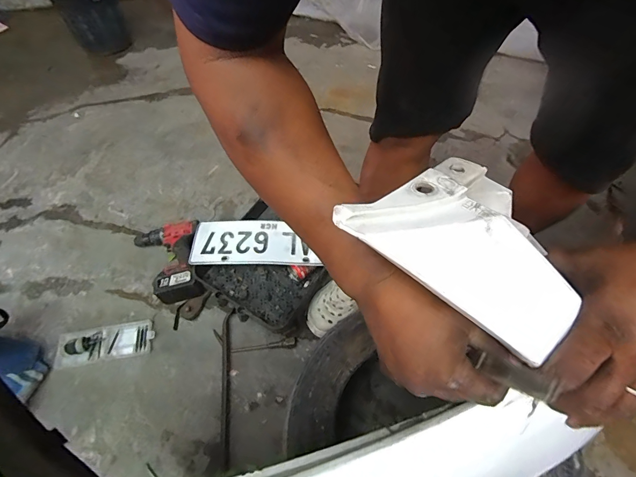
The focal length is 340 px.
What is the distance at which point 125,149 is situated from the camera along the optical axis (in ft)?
3.970

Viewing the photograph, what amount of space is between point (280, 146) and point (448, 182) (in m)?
0.134

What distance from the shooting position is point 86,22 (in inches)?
53.76

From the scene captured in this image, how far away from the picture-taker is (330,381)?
2.184 feet

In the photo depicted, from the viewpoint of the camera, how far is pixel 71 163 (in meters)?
1.170

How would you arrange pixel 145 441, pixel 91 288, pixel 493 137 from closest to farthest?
1. pixel 145 441
2. pixel 91 288
3. pixel 493 137

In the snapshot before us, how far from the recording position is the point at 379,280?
0.939 ft

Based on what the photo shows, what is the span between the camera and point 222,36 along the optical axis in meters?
0.246

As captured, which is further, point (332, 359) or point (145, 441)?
point (145, 441)

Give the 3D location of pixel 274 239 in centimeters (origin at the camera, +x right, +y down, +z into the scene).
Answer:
(-11.3, 0.2, 89.6)

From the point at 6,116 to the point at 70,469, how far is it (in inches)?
54.26

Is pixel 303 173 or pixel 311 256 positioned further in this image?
pixel 311 256

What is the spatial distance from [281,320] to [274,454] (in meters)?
0.288

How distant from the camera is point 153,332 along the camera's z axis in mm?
871

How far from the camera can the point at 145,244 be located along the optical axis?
99.6 centimetres

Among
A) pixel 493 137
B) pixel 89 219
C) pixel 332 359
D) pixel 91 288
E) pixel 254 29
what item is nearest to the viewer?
pixel 254 29

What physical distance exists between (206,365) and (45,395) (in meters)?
0.361

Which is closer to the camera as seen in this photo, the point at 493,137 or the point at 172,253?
the point at 172,253

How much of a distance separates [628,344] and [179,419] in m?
0.834

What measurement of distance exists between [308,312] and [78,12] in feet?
4.887

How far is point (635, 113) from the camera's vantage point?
46.3cm

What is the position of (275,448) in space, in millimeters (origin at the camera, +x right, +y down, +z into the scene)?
(-93, 464, 757)

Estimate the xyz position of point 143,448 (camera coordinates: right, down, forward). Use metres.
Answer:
(-0.384, 0.461, 0.750)
